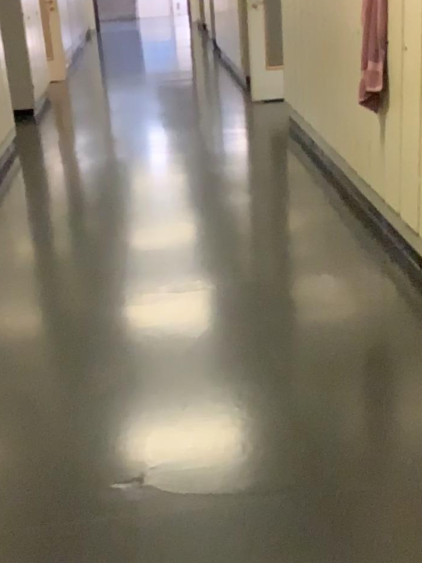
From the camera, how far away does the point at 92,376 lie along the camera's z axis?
3.46 m

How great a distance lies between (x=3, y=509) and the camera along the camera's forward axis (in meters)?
2.65

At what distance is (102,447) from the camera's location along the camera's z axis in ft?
9.69

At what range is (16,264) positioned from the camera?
4789mm

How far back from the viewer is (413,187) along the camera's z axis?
13.7 feet

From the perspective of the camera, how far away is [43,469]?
2.85 meters

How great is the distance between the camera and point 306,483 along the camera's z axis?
2673mm

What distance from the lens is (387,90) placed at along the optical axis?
450 cm

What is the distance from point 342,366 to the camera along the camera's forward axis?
3.37 meters
